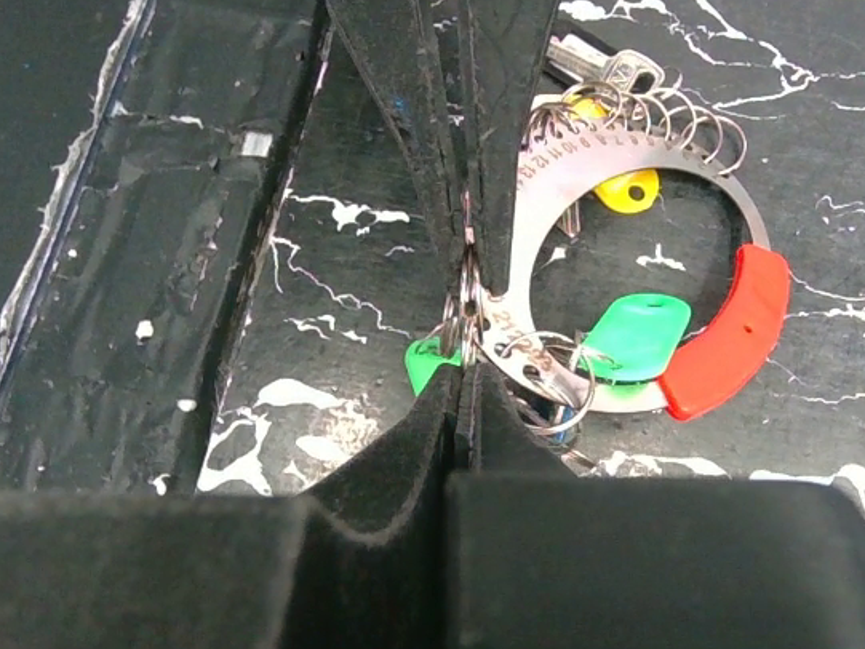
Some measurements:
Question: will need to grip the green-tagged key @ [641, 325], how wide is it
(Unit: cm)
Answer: Approximately 2.4 cm

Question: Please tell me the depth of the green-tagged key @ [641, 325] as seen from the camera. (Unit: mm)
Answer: Approximately 176 mm

